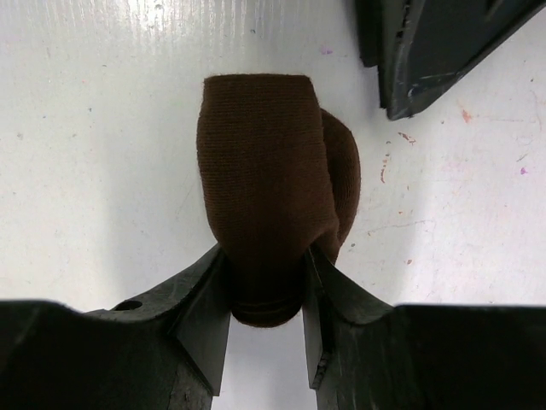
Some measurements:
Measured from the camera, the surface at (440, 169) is 152 millimetres away.
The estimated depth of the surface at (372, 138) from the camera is 145 millimetres.
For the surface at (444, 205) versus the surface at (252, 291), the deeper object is the surface at (444, 205).
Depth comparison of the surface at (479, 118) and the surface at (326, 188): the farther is the surface at (479, 118).
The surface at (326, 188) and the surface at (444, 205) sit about 74 millimetres from each other.
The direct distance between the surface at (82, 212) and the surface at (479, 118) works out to 180 millimetres.
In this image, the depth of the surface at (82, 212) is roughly 148 millimetres.
